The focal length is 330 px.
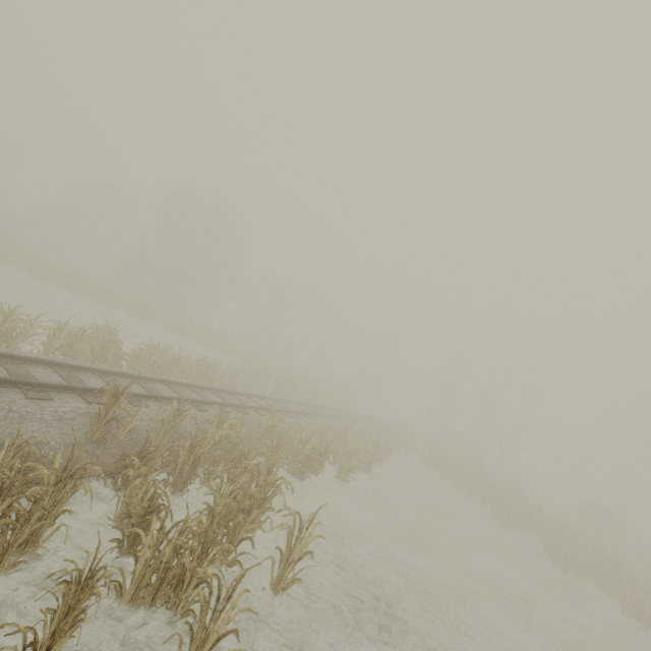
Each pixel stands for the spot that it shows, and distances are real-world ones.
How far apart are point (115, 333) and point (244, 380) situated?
8.70m

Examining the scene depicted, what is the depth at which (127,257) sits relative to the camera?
3378 cm

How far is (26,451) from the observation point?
5375 mm

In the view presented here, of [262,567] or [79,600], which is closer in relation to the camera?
[79,600]

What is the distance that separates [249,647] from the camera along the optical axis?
503cm

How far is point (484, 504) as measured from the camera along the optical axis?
21.5 m

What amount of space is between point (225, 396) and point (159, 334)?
54.9ft

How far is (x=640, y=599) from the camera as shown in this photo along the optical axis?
13.6 meters

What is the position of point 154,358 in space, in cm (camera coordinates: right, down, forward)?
(-713, 137, 1353)

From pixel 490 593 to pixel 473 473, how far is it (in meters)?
15.3

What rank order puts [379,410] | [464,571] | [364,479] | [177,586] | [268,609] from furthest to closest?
[379,410] > [364,479] > [464,571] > [268,609] > [177,586]

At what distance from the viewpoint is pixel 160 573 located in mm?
4633

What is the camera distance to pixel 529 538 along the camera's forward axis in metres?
19.6

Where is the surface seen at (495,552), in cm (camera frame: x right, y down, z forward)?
(774, 1033, 1479)

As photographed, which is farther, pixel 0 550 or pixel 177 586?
pixel 177 586

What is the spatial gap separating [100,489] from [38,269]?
25.1 m

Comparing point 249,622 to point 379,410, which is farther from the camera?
point 379,410

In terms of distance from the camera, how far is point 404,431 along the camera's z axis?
91.0 feet

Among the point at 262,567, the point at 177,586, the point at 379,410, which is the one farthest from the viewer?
the point at 379,410

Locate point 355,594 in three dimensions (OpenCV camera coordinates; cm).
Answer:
(69, 616, 746)

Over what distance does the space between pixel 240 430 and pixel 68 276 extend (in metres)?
23.7
